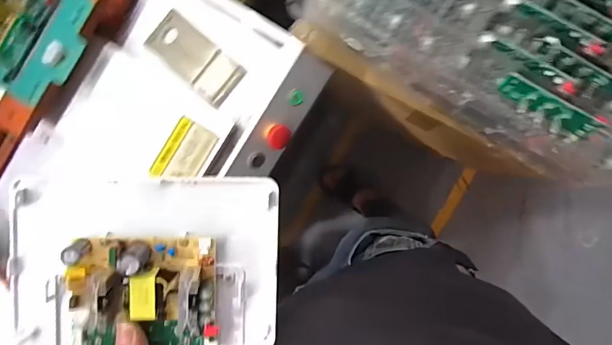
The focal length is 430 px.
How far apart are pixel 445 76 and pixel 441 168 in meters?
0.920

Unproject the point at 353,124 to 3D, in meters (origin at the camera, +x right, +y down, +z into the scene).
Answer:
(0.143, -0.152, 1.329)

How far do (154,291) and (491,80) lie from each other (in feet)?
1.314

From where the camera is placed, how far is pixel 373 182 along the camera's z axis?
4.467 ft

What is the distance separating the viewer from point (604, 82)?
0.443 meters

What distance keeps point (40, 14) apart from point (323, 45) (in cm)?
34.4

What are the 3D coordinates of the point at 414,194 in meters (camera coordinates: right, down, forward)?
(0.332, 0.065, 1.369)

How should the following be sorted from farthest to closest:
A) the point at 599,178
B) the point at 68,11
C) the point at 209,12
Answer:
the point at 599,178, the point at 209,12, the point at 68,11

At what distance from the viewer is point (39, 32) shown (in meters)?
0.423

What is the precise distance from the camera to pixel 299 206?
137.5 centimetres

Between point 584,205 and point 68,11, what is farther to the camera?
point 584,205

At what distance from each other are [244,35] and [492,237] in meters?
1.171

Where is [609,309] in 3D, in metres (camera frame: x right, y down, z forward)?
(0.873, 0.391, 1.340)

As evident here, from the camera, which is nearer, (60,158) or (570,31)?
(570,31)

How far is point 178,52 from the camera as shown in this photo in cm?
49.5

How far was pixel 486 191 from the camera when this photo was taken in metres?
1.381

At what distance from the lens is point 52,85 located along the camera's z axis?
17.07 inches

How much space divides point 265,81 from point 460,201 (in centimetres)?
106.6

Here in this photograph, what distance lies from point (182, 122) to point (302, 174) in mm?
910

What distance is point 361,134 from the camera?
1.339 meters

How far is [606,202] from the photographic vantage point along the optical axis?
131.9 cm

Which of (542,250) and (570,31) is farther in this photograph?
(542,250)

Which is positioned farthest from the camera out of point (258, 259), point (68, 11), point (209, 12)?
point (209, 12)
